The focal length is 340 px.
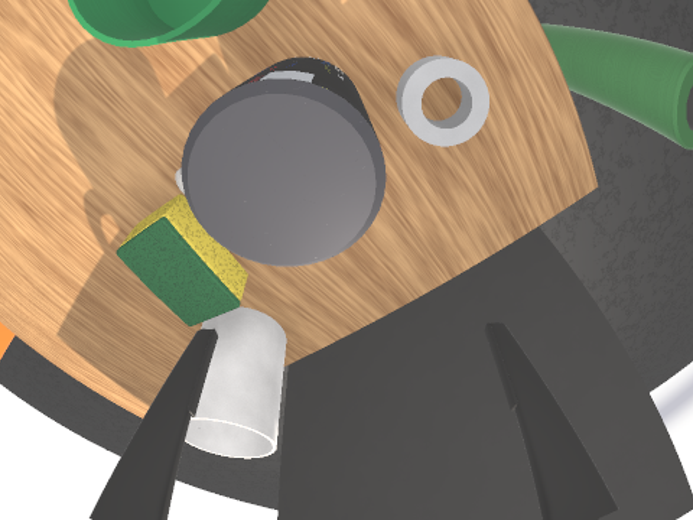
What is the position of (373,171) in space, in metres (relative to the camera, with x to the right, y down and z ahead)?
(0.009, -0.029, 0.109)

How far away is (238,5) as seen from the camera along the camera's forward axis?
0.379 feet

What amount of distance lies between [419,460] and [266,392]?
0.392 meters

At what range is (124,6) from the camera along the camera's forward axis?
0.380ft

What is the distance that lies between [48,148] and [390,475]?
0.655 metres

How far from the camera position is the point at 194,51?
0.546 feet

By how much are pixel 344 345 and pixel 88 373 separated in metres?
0.576

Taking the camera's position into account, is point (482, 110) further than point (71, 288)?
No

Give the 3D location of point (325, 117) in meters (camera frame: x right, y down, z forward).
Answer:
(-0.006, -0.043, 0.097)

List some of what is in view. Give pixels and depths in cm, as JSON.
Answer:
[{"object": "mug", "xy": [241, 387], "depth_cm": 23.9}, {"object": "sponge", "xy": [184, 263], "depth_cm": 21.8}, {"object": "can", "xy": [286, 165], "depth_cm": 10.6}]

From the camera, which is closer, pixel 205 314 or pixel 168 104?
pixel 168 104

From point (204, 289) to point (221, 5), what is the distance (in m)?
0.189

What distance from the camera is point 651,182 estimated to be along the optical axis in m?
1.061

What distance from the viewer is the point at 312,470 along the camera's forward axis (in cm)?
61.8

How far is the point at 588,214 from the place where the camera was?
3.825ft

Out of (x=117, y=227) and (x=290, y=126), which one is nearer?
(x=290, y=126)

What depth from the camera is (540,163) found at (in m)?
0.222

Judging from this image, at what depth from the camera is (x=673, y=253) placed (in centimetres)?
132.8
